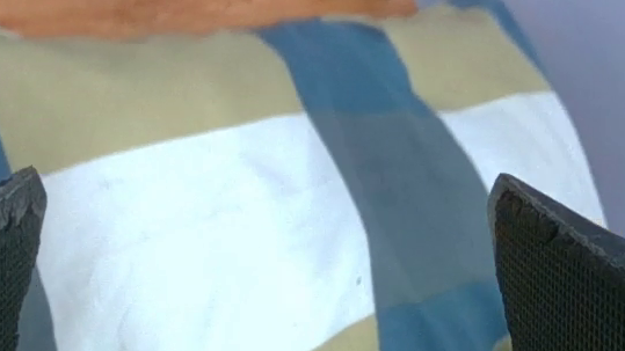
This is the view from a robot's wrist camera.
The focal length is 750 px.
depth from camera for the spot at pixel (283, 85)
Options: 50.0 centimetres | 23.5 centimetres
50.0 centimetres

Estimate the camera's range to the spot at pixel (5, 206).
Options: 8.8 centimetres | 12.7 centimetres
12.7 centimetres

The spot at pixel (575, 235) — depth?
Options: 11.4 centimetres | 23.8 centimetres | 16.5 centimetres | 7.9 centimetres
11.4 centimetres

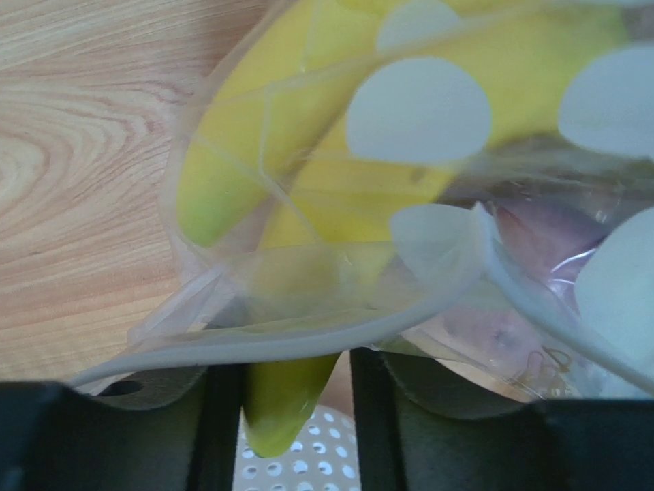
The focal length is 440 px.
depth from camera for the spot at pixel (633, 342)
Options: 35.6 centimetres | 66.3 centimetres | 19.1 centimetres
19.1 centimetres

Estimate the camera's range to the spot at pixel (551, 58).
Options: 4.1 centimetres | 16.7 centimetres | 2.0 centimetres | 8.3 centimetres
16.7 centimetres

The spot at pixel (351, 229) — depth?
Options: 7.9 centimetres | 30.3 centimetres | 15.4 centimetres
15.4 centimetres

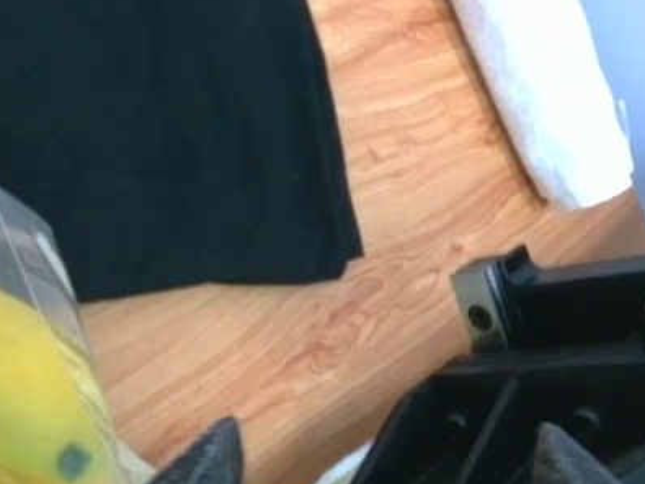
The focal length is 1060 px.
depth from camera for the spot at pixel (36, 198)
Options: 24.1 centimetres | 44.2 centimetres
44.2 centimetres

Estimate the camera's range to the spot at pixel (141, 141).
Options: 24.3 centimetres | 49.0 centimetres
49.0 centimetres

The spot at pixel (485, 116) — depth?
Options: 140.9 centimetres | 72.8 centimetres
72.8 centimetres

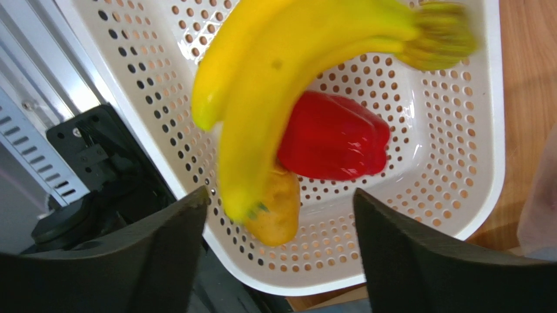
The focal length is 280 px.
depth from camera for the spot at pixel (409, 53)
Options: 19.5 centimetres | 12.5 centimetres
19.5 centimetres

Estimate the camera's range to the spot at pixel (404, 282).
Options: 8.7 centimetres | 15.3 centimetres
8.7 centimetres

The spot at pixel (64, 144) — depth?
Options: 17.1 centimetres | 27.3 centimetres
27.3 centimetres

